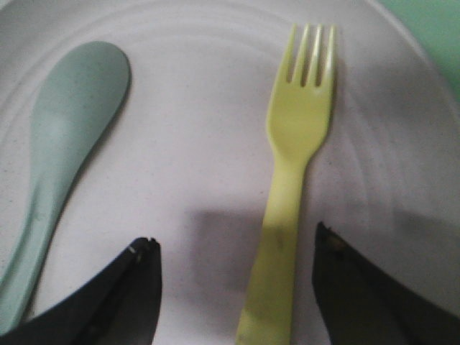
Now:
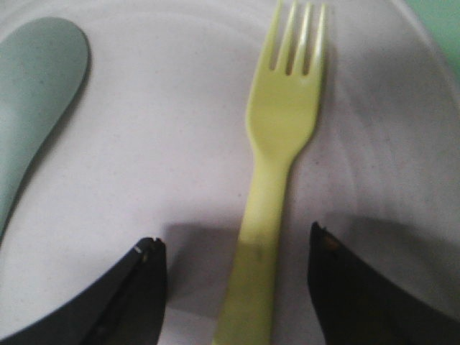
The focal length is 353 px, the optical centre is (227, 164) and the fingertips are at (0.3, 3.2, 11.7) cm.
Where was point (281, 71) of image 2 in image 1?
[296, 83]
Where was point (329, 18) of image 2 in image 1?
[338, 37]
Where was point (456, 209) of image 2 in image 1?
[455, 200]
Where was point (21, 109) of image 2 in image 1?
[75, 120]
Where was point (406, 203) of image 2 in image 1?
[410, 197]
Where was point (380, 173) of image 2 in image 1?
[387, 171]
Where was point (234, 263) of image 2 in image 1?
[257, 252]
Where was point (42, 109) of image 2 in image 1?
[92, 119]
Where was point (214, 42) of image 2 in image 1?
[237, 59]
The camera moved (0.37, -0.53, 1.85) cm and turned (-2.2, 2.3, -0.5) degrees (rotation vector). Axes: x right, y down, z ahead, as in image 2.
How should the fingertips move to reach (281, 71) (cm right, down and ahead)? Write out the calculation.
Same point in image 1: (296, 83)
Lens distortion: small
Without the rotation = (296, 83) rotated by (2.2, -2.3, 0.5) degrees = (283, 70)
Shift in x = 283 - 281 = 2 px, too small to triangulate
Depth by eye ≈ 12.8 cm
Right of the camera = (x - centre x) * depth / focal length = (281 - 227) * 12.8 / 353 = 2.0 cm
Down from the camera = (y - centre y) * depth / focal length = (71 - 164) * 12.8 / 353 = -3.4 cm
From the fingertips = (right, down, depth) - fingertips = (2.0, -3.4, 12.8) - (0.3, 3.2, 11.7) = (1.7, -6.6, 1.1) cm
Between the fingers? no
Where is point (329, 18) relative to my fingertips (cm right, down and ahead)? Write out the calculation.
Same point in image 1: (338, 37)
Lens distortion: small
Without the rotation = (338, 37) rotated by (2.2, -2.3, 0.5) degrees = (325, 24)
Shift in y = 24 - 18 = 6 px, too small to triangulate
Depth by eye ≈ 12.9 cm
Right of the camera = (x - centre x) * depth / focal length = (329 - 227) * 12.9 / 353 = 3.7 cm
Down from the camera = (y - centre y) * depth / focal length = (18 - 164) * 12.9 / 353 = -5.3 cm
From the fingertips = (right, down, depth) - fingertips = (3.7, -5.3, 12.9) - (0.3, 3.2, 11.7) = (3.4, -8.5, 1.2) cm
Between the fingers? no
